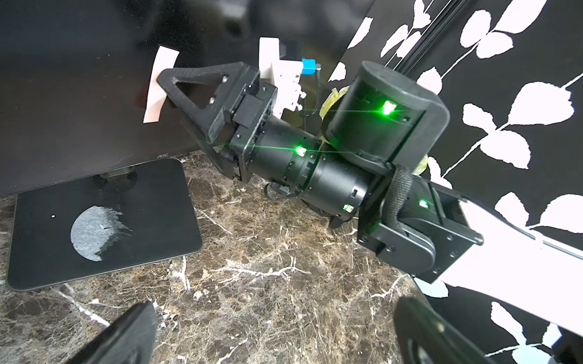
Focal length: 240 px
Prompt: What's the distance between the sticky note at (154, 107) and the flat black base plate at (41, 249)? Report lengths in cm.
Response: 27 centimeters

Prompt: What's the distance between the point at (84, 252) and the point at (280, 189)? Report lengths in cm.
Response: 34 centimeters

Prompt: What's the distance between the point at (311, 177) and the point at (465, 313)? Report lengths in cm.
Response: 78 centimeters

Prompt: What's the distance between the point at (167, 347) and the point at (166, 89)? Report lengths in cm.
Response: 34 centimeters

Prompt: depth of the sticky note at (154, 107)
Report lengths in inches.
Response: 10 inches

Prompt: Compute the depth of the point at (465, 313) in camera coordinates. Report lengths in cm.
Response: 73 centimeters

